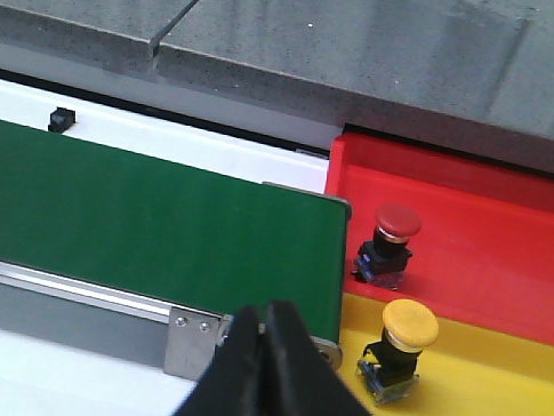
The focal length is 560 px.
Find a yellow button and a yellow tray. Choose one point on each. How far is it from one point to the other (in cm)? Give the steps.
Yellow button: pixel (410, 322), depth ≈ 37.4 cm
Yellow tray: pixel (505, 407), depth ≈ 42.4 cm
Difference in the image plane ≈ 11.1 cm
Depth difference = 42.4 − 37.4 = 5.0 cm
Straight-line distance = √(difference in the image plane² + depth difference²) = √(11.1² + 5.0²) = 12.2 cm
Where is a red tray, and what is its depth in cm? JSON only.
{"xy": [522, 254], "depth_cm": 57.3}
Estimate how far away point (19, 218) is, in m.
0.399
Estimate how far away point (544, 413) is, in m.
0.425
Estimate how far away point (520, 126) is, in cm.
59.0
